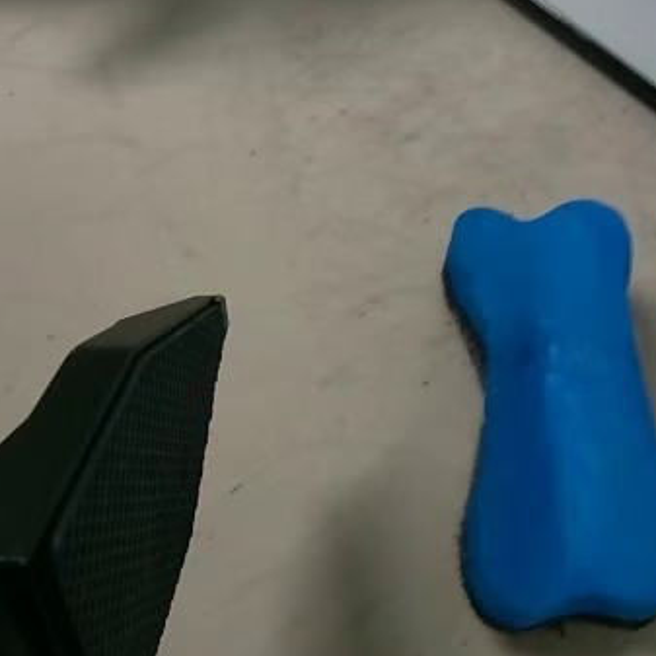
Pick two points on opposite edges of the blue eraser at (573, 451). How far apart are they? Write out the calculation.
Physical span ≈ 7.4 cm
Edge pixels: (559, 208), (583, 618)
Apparent span = √((583 − 559)² + (618 − 208)²) = 411 px
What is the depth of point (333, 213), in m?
0.179
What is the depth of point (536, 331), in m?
0.141
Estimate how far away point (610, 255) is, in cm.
14.9
